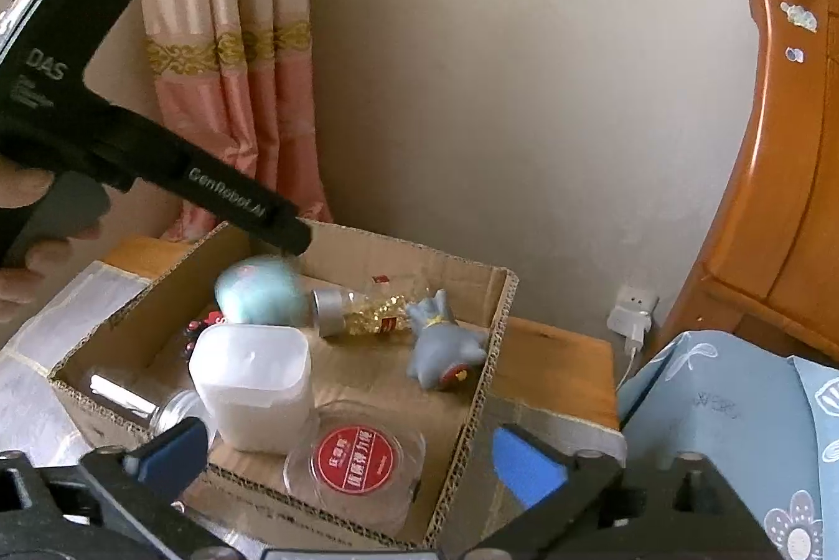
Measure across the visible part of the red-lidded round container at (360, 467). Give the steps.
Real size ≈ 6.8 cm
Opposite edges: (306, 441), (417, 484)
Size in pixels = √((417 - 306)² + (484 - 441)²) = 119 px
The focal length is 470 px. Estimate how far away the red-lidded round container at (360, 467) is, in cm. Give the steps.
Depth = focal length × real size / size in pixels = 470 × 6.8 / 119 = 26.9 cm
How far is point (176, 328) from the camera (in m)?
0.372
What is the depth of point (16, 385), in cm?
33.2
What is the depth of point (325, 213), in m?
0.853
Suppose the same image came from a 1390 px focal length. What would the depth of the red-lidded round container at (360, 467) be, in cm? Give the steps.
Depth = focal length × real size / size in pixels = 1390 × 6.8 / 119 = 79.4 cm
